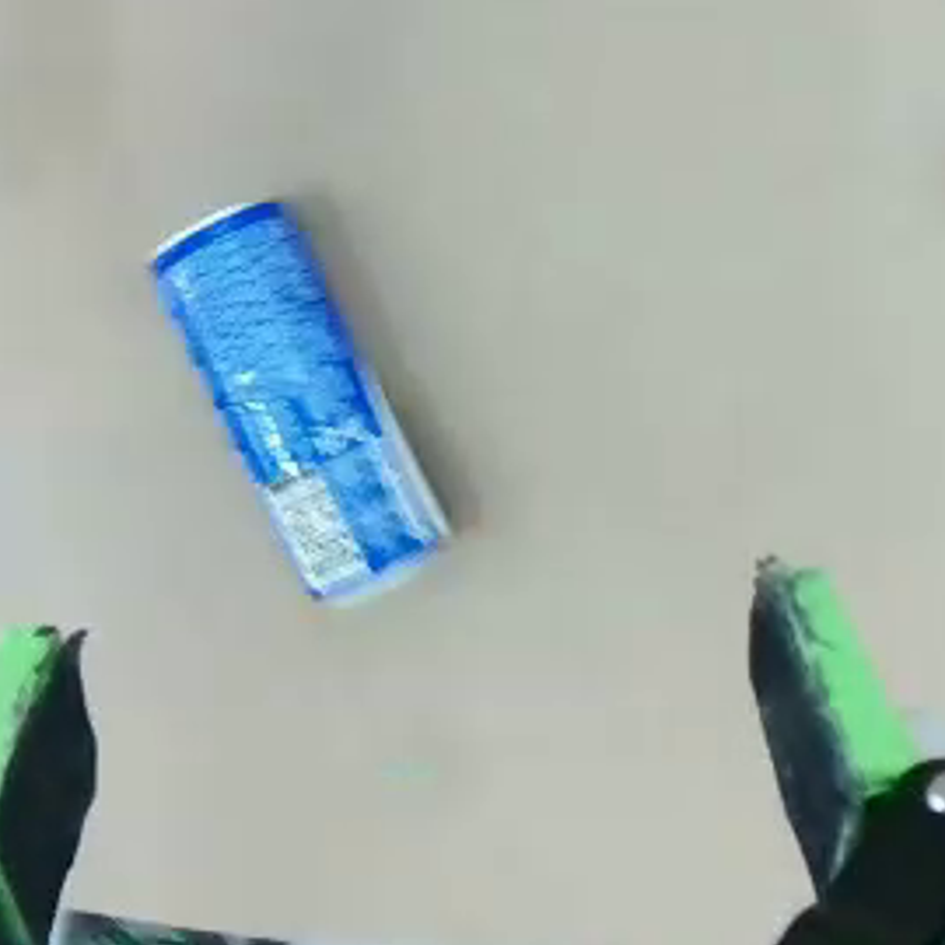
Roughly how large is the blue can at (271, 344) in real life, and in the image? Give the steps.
True span ≈ 13.1 cm
Opposite edges: (208, 218), (388, 578)
Span in pixels = √((388 − 208)² + (578 − 218)²) = 402 px
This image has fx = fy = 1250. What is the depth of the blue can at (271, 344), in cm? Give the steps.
Depth = focal length × true span ÷ span in pixels = 1250 × 13.1 ÷ 402 = 40.7 cm
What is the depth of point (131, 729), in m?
0.573
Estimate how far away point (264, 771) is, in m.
0.528
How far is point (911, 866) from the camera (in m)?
0.087
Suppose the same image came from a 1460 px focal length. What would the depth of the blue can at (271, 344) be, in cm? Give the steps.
Depth = focal length × true span ÷ span in pixels = 1460 × 13.1 ÷ 402 = 47.6 cm
